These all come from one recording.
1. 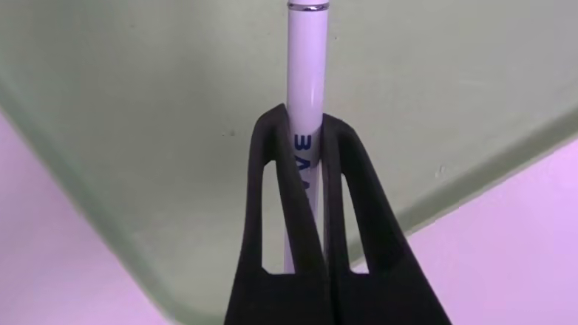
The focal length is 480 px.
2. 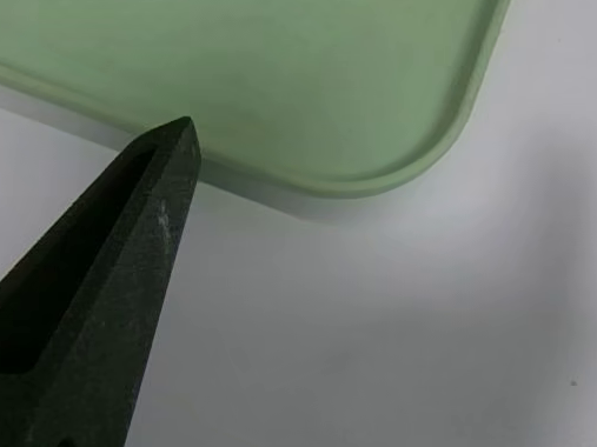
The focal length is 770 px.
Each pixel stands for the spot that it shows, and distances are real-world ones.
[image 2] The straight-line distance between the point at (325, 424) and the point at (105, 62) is 11.0 cm.
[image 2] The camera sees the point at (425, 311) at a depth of 19.0 cm.
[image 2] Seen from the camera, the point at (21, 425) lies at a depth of 7.1 cm.
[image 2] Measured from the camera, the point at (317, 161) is 20.0 cm away.
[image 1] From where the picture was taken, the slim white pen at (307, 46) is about 10.4 cm away.
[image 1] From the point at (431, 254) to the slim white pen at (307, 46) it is 17.4 cm.
